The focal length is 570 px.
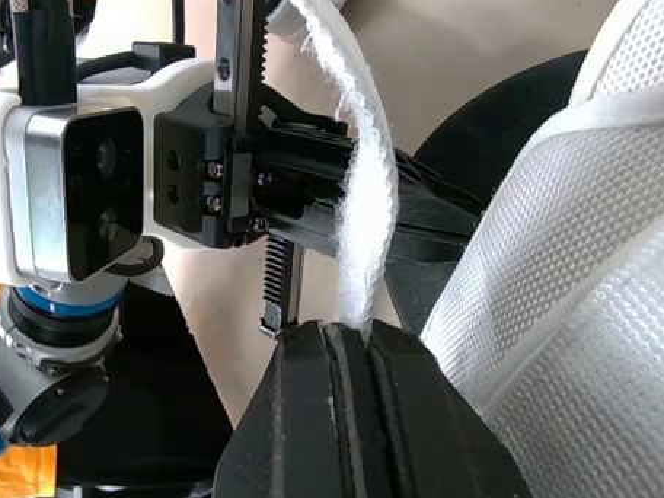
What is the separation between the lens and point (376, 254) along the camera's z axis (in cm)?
9.3

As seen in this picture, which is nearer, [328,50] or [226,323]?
[328,50]

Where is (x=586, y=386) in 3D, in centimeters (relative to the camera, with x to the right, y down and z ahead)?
(3.5, 1.9, 7.8)

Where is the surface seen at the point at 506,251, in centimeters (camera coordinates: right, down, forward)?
(3.2, 0.1, 10.6)

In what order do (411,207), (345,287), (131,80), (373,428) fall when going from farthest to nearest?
(131,80), (411,207), (345,287), (373,428)

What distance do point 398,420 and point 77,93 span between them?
13.0cm

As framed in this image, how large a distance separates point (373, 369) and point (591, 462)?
0.104ft

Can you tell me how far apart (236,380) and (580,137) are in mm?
265

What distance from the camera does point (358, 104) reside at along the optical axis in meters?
0.081

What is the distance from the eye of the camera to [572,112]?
11.0 centimetres

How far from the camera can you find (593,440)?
7.5cm

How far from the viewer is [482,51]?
0.195m

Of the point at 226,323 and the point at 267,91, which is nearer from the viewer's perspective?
the point at 267,91

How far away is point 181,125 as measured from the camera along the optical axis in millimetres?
159

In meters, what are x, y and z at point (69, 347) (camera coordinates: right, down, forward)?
(-0.139, 0.052, 0.287)

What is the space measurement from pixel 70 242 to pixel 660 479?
0.123 m

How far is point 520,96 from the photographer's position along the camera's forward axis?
0.483 feet

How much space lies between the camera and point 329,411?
6.4 cm

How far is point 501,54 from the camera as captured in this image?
0.188 meters

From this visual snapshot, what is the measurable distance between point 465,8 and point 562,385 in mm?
159

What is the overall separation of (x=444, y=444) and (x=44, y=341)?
0.895 feet

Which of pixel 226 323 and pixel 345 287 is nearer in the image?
pixel 345 287

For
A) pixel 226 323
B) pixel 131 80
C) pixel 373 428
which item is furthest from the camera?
pixel 226 323
